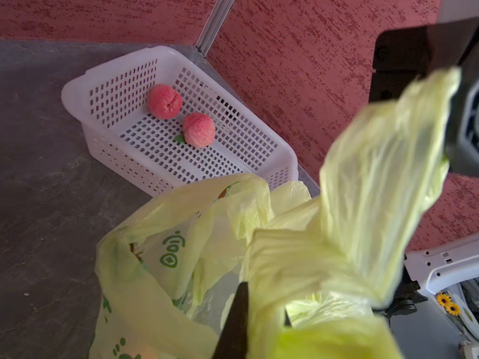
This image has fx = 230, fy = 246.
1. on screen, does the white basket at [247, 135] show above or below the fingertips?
above
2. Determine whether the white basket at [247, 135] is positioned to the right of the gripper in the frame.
no
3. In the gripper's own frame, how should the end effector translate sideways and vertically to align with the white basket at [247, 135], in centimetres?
left 2.2 centimetres / down 10.5 centimetres
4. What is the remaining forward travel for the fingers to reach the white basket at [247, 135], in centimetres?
~42.8 centimetres
